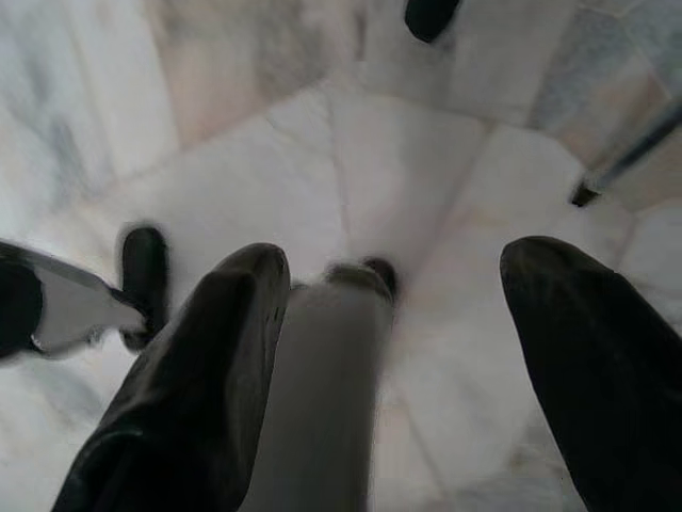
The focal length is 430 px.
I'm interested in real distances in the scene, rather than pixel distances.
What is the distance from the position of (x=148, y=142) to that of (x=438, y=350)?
1.716 feet

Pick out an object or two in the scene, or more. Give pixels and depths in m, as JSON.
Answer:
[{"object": "marble floor", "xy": [425, 160], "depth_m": 0.604}]

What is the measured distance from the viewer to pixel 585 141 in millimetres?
585

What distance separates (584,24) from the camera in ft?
1.881

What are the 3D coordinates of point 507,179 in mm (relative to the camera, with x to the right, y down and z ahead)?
(228, -100, 597)

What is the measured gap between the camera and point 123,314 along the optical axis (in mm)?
524

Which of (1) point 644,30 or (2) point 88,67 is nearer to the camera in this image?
(1) point 644,30

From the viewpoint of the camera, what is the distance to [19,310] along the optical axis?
0.361m

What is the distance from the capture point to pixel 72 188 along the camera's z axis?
2.166ft

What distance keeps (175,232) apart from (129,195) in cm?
9.0

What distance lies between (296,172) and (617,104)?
1.456ft

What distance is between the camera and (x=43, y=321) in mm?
388

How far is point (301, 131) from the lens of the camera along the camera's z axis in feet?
2.025

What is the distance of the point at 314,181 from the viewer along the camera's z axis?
62.1 centimetres

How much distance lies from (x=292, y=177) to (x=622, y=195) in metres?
0.455

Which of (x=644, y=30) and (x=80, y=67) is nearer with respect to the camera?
(x=644, y=30)

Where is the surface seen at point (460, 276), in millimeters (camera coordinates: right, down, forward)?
(167, 35, 611)
